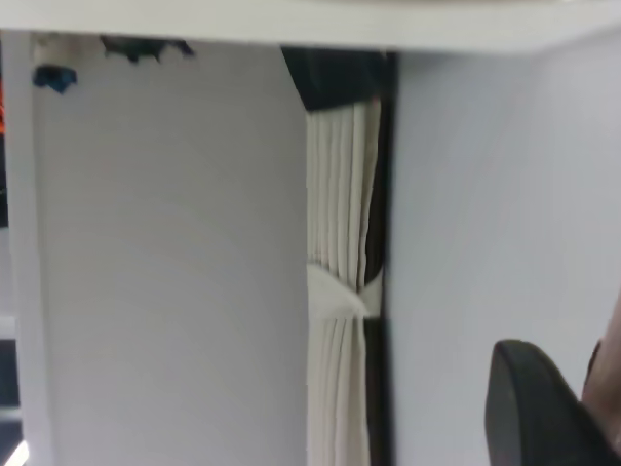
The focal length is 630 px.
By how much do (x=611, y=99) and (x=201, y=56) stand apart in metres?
1.17

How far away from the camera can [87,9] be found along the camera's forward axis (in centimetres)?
52.5

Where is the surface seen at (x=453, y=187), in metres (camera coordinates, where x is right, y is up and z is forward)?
(0.218, 0.070, 0.960)

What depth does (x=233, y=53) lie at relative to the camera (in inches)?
62.16

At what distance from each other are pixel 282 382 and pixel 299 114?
71.9 centimetres

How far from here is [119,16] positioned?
547 mm

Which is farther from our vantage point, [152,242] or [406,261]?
[152,242]

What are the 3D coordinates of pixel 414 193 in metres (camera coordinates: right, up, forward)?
(0.190, 0.073, 1.152)

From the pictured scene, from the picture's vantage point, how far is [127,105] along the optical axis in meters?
1.57

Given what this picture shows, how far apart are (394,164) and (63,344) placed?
3.178 feet

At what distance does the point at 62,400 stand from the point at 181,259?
0.47 meters

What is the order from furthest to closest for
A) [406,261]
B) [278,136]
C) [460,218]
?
[278,136]
[406,261]
[460,218]

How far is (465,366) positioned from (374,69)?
0.55m

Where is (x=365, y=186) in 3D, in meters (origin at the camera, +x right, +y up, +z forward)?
(0.115, 0.097, 1.304)

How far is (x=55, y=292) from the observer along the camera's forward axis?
160.1 cm

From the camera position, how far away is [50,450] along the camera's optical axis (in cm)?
164.7

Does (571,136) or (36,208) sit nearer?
(571,136)

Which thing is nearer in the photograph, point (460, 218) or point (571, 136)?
point (571, 136)

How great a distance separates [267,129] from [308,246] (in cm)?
34.7

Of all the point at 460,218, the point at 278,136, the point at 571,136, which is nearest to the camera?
the point at 571,136

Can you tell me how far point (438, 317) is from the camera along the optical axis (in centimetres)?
103.7

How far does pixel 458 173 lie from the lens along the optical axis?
939 mm

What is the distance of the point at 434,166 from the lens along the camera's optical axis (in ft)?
3.40
